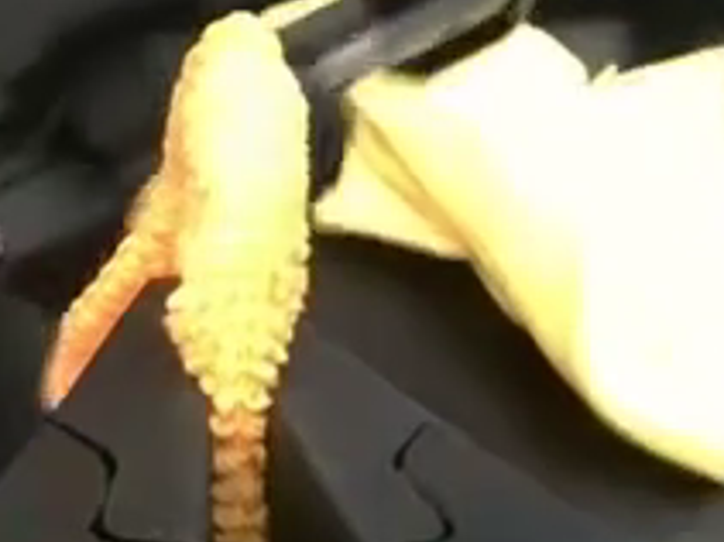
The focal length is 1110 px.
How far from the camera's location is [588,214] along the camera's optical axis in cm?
37.3

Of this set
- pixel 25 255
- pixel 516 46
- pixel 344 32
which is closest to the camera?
pixel 25 255

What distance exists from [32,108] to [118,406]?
153 millimetres

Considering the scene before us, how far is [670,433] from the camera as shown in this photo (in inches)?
13.73

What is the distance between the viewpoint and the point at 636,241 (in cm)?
37.2

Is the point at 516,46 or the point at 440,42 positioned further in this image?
the point at 516,46

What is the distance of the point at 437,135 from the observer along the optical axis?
38.0 centimetres

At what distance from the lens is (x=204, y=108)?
0.105 meters

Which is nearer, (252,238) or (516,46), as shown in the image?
(252,238)

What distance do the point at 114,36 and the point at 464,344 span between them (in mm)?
193

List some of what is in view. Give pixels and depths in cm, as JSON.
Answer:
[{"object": "orange towel", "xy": [221, 389], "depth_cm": 8.3}]

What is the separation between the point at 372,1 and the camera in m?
0.239

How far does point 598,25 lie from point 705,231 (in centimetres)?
17.0

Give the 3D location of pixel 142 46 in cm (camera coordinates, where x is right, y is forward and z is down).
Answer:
(-4.4, 21.9, -4.5)

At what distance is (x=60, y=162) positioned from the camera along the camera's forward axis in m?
0.222

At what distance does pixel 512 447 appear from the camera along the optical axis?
0.354 meters

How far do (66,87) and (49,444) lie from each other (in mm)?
159

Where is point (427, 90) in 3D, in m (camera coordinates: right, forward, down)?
(0.021, 0.389, -0.062)
